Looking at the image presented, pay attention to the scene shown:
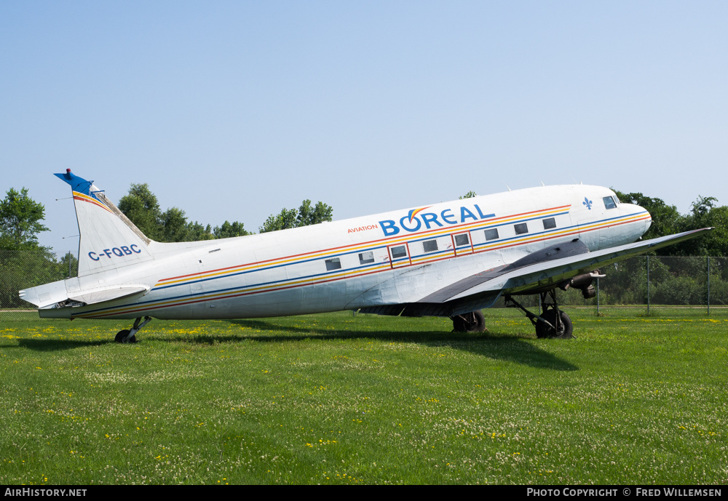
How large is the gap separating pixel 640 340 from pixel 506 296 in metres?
4.62

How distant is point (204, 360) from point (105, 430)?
7.12 meters

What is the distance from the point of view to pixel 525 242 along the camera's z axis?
21.6m

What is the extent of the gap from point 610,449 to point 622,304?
3867cm

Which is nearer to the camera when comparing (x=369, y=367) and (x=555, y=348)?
(x=369, y=367)

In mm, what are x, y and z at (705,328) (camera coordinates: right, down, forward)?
(14435, 3290, 24500)

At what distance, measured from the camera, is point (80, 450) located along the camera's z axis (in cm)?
810

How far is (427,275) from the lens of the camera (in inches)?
821

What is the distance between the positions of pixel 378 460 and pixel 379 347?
1115cm

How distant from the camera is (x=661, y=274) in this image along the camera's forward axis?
42.2 metres

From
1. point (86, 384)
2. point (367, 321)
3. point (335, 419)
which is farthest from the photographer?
point (367, 321)

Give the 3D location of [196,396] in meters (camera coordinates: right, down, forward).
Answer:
(-3.33, 2.90, 11.51)

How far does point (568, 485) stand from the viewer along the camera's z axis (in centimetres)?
682

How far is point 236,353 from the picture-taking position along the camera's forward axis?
1756cm

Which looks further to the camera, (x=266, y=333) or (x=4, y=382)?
(x=266, y=333)

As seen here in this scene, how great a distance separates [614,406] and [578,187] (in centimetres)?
1399

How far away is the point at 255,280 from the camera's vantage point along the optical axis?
1923 centimetres

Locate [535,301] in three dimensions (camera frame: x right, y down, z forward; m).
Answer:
(13.47, 4.00, 45.56)

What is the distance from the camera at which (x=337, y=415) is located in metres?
10.0

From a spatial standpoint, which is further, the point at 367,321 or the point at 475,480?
the point at 367,321

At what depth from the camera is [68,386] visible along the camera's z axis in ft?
40.8

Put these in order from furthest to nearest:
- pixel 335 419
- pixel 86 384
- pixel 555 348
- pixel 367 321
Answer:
pixel 367 321, pixel 555 348, pixel 86 384, pixel 335 419

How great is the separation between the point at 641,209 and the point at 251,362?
17.5m
